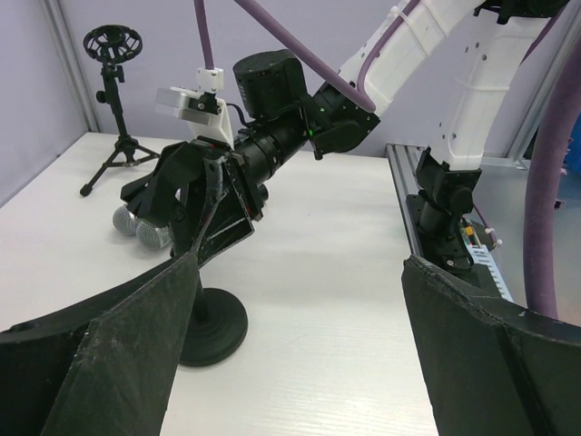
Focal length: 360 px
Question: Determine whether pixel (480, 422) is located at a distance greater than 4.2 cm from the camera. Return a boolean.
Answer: True

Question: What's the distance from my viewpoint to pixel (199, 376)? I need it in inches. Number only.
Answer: 15.8

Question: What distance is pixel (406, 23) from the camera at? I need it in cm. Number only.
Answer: 36.1

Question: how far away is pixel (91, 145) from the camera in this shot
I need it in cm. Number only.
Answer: 77.8

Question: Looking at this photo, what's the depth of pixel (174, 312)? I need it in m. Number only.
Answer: 0.124

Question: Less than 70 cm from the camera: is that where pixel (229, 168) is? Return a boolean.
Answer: True

